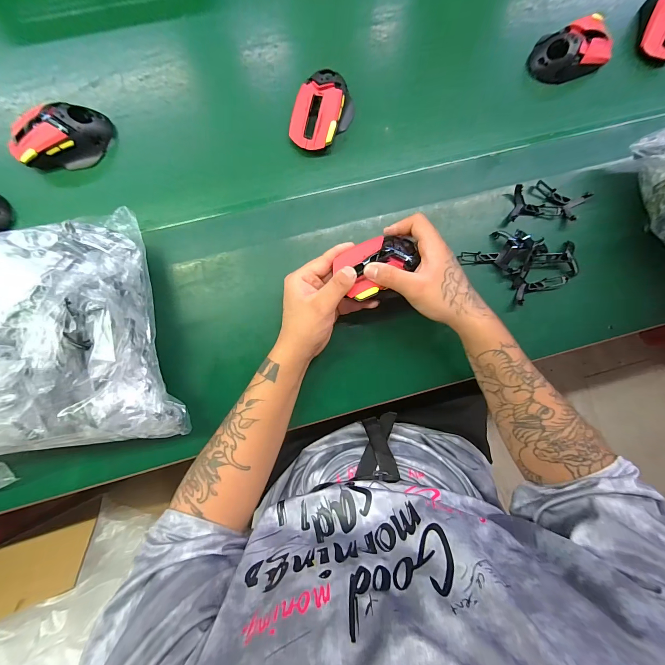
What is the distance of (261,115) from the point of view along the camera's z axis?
423mm

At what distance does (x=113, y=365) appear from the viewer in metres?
0.31

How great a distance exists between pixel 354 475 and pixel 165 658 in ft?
0.82

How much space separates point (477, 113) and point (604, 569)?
0.54m

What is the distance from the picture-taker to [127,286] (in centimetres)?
33.8

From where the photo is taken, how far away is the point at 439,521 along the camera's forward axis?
29.2 cm

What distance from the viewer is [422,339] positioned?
0.43 meters

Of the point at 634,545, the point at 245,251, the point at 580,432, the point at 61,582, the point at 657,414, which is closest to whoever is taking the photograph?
the point at 634,545

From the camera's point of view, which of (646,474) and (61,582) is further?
(646,474)

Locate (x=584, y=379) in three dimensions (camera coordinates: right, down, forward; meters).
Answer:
(0.923, 0.173, 1.132)

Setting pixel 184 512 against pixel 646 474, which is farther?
pixel 646 474

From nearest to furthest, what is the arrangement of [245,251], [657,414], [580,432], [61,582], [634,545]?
[634,545], [580,432], [245,251], [61,582], [657,414]

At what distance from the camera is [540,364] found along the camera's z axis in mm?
1118

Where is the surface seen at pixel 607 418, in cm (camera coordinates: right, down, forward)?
(99.9, 31.2, 112.2)

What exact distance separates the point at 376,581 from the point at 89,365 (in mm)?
331

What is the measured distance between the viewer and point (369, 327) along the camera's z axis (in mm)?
416

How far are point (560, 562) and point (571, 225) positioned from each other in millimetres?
417

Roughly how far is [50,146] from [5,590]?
884mm

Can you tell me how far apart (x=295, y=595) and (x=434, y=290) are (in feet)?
0.99

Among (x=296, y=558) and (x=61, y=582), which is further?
(x=61, y=582)

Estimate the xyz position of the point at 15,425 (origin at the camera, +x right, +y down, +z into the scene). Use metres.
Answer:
(-0.281, 0.082, 0.274)

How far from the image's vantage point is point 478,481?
0.47 meters

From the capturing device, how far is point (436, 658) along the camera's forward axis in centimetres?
19.4
